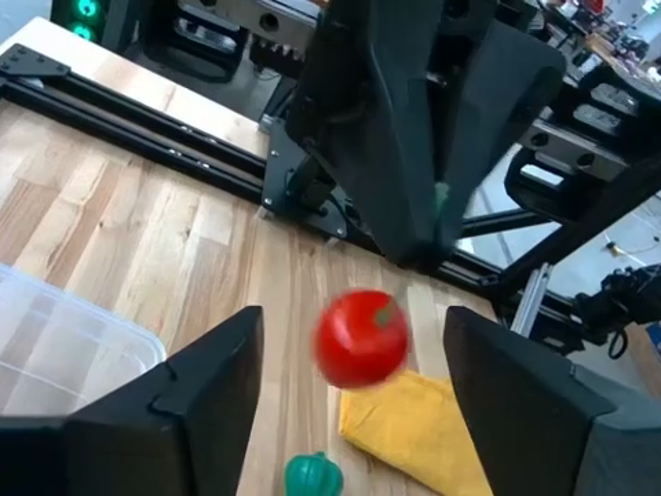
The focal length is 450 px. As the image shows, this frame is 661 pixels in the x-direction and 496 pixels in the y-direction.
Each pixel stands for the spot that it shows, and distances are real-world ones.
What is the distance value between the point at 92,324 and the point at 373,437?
0.905 feet

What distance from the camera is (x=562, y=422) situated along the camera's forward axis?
6.4 cm

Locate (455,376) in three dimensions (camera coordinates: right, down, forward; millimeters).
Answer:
(28, 29, 100)

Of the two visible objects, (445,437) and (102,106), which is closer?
(445,437)

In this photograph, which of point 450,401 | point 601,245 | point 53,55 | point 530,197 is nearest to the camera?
point 530,197

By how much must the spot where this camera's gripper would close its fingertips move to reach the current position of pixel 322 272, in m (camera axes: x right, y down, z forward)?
(-0.018, 0.011, 0.462)

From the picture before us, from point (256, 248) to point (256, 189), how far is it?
8.9 centimetres

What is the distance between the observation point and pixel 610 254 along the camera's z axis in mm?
4080

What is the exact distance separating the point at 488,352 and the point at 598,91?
11.7cm

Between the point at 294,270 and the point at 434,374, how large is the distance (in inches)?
8.59

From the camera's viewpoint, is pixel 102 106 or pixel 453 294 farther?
pixel 453 294

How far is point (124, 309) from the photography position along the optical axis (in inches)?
15.72

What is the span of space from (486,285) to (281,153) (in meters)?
0.384

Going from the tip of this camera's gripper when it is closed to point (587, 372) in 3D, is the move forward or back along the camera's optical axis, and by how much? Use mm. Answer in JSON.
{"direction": "back", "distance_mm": 38}

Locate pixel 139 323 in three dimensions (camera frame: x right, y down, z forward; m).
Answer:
(-0.173, 0.068, 0.399)

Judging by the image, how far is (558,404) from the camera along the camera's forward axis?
65 millimetres

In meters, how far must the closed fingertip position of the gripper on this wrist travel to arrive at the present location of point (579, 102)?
0.111

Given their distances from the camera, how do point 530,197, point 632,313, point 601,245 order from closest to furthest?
point 530,197 → point 632,313 → point 601,245

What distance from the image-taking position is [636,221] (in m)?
4.759

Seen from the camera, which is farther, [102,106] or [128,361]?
[102,106]

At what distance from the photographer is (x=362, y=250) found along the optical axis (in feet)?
2.114

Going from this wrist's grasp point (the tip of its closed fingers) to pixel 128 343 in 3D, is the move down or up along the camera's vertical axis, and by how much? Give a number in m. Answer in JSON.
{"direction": "down", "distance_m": 0.048}

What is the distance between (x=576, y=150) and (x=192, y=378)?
0.491ft

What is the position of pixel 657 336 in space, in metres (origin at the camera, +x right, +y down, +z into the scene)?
(2.145, 0.583, 2.934)

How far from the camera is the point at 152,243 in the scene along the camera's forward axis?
18.16 inches

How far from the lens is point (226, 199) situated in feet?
1.846

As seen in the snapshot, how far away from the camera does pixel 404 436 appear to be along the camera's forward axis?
453mm
